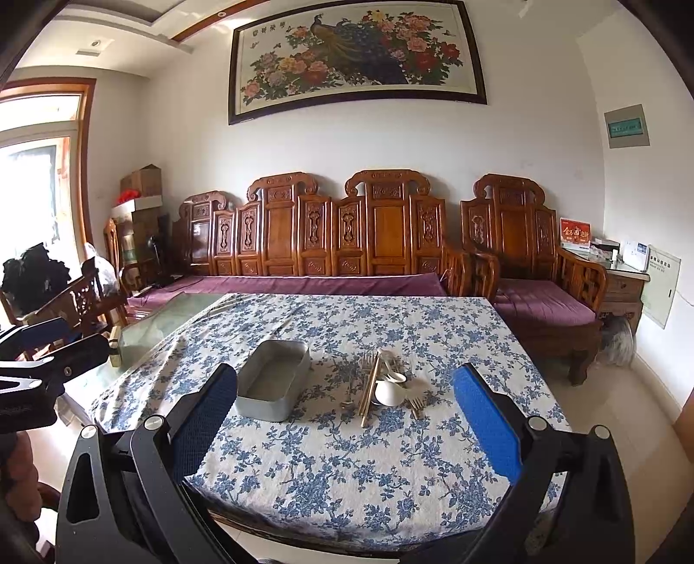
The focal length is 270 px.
what is distance of the bench @ (x=318, y=286) to the camera
Report lengths in meters. Roughly is fine. Tell me briefly.
=> It's about 1.5 m away.
What is the depth value of the empty tin @ (x=273, y=382) in meters? Roughly is fine. Tell me briefly.
=> 0.6 m from the camera.
Given pixel (x=299, y=165) and pixel (x=308, y=327), return the one closer to the camera. Tell me briefly.
=> Pixel (x=308, y=327) is nearer the lens.
What's the straight distance from pixel (x=455, y=83) over to the bench @ (x=318, y=286) in meters? Roughly is fine. Tell me briefly.
=> Just about 1.6 m.
So how far away from us is pixel (x=300, y=249) in this picture in meters? Roughly is fine. Tell me briefly.
=> Roughly 1.7 m from the viewpoint.
Quick one: how much further out is pixel (x=185, y=242) than pixel (x=281, y=70) in meters? Roughly is fine. Tell me briefly.
=> Looks like 0.5 m.
What is the depth value of pixel (x=455, y=83) in meters? Roughly is fine. Tell me briefly.
=> That's 1.2 m.
Pixel (x=410, y=125) is how far from the camera in meters? Roughly is fine. Tell me briefly.
=> Depth: 1.4 m.
